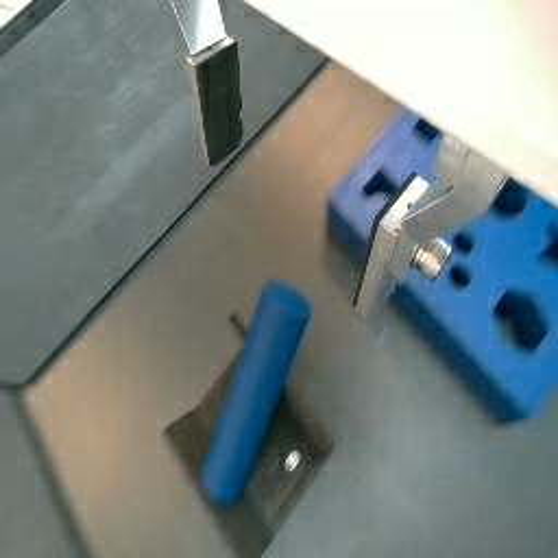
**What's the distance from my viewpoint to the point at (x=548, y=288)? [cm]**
29.6 cm

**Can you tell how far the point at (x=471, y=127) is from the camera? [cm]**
7.7 cm

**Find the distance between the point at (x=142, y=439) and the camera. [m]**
0.354 m

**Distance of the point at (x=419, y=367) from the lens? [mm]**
339 mm

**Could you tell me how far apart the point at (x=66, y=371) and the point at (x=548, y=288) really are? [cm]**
49.3 cm

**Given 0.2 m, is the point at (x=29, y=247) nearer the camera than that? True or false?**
false

